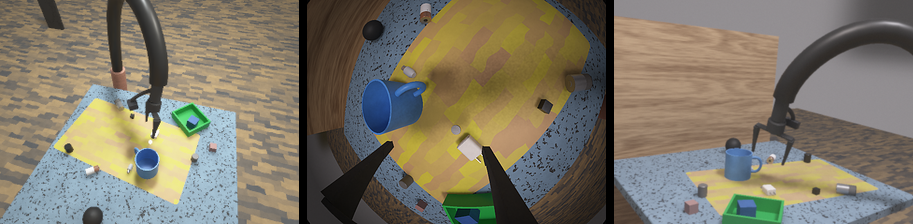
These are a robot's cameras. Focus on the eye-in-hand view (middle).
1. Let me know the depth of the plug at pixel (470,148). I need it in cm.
I'd say 18.5 cm.
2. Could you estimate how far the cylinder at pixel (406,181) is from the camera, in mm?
Around 231 mm.
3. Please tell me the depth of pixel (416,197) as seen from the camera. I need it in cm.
It's about 26.8 cm away.
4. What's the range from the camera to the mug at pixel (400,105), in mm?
Close to 158 mm.
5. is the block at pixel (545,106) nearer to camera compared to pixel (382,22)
yes
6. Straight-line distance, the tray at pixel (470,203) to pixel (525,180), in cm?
About 12.6 cm.
